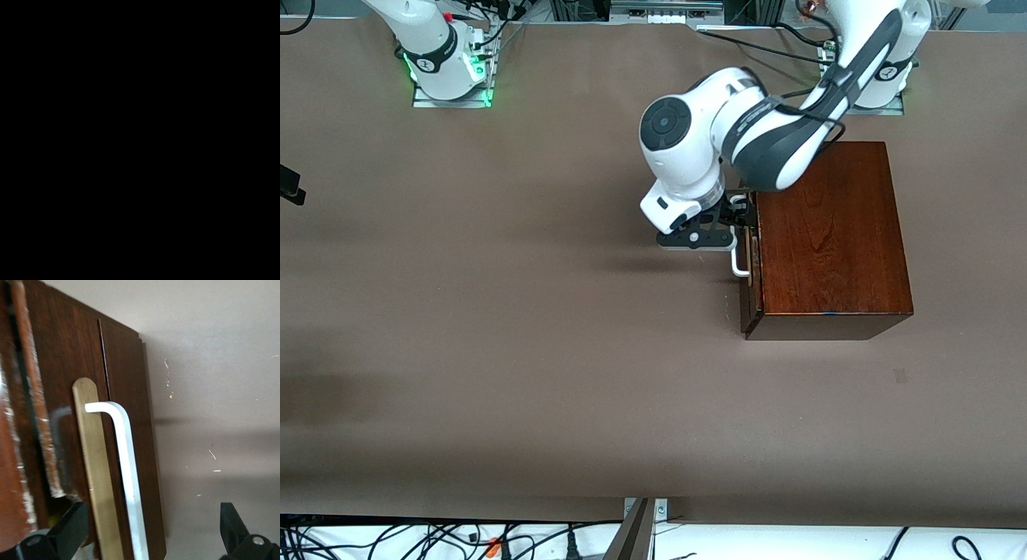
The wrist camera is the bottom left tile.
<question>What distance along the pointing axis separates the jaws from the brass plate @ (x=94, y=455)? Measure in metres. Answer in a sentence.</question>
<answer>The gripper's remaining advance to be level with the brass plate @ (x=94, y=455) is 0.021 m.</answer>
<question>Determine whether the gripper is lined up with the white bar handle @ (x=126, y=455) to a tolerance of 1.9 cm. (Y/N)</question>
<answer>N</answer>
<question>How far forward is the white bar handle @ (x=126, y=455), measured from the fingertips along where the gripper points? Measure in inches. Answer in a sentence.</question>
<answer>In the pointing direction, the distance still to close between the jaws and the white bar handle @ (x=126, y=455) is 0.5 in.</answer>
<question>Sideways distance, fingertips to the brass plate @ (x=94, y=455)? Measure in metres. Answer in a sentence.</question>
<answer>Compared with the fingertips, the brass plate @ (x=94, y=455) sits off to the side by 0.050 m left.</answer>
